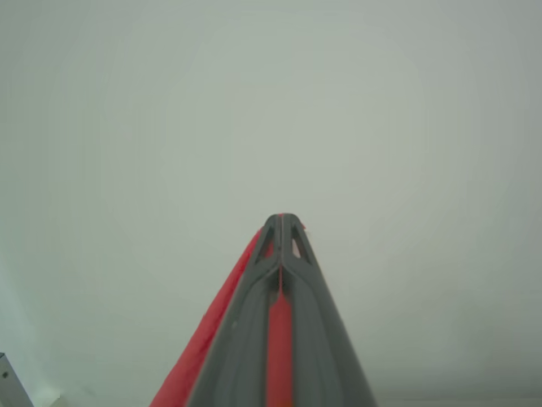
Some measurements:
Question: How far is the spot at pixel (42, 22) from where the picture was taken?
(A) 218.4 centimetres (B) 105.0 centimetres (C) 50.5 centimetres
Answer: C

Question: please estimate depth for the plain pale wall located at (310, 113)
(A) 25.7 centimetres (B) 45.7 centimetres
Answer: B

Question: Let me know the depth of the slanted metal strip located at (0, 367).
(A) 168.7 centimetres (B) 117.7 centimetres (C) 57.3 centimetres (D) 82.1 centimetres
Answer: C

